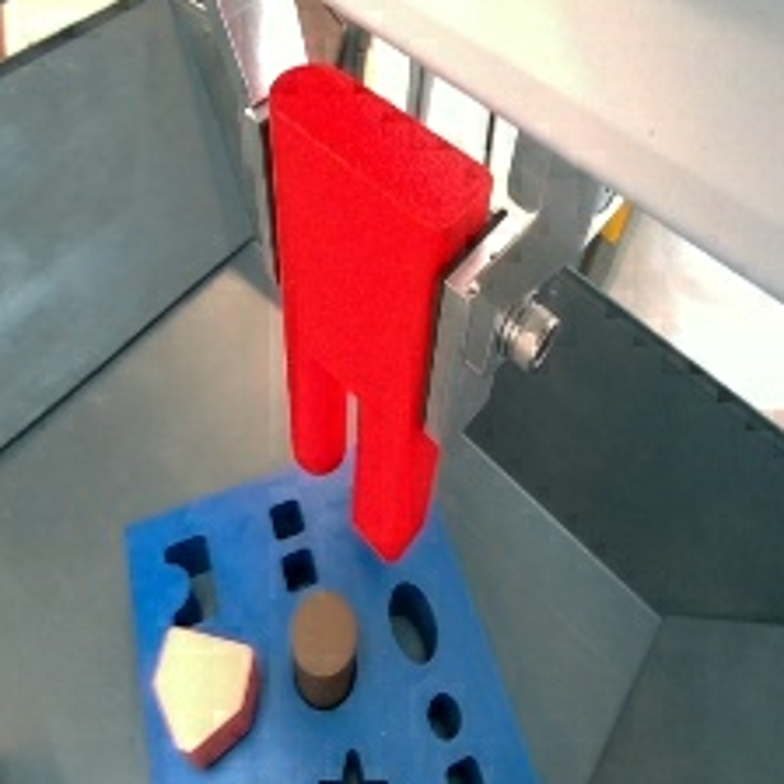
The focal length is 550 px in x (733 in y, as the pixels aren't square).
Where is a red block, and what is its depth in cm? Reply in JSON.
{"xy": [355, 320], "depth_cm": 13.1}
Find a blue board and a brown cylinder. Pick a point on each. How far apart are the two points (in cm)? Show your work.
Blue board: at (428, 729), depth: about 35.3 cm
Brown cylinder: at (323, 628), depth: about 32.8 cm
Difference in the image plane: about 8.8 cm
Depth difference = 35.3 - 32.8 = 2.5 cm
Straight-line distance = sqrt(difference in the image plane^2 + depth difference^2) = sqrt(8.8^2 + 2.5^2) = 9.1 cm
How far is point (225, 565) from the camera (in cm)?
39.7
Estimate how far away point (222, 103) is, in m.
0.569
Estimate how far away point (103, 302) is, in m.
0.530
